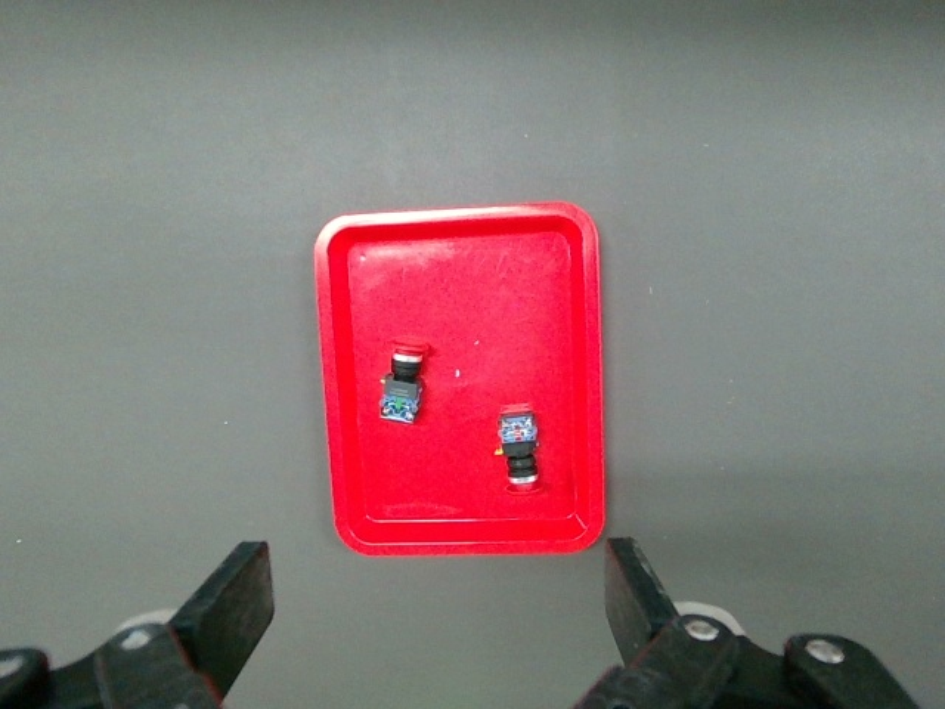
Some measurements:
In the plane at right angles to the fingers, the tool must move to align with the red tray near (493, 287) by 2.6 centimeters to the right and 9.9 centimeters up.
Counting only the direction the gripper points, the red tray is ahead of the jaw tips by 40.3 centimeters.
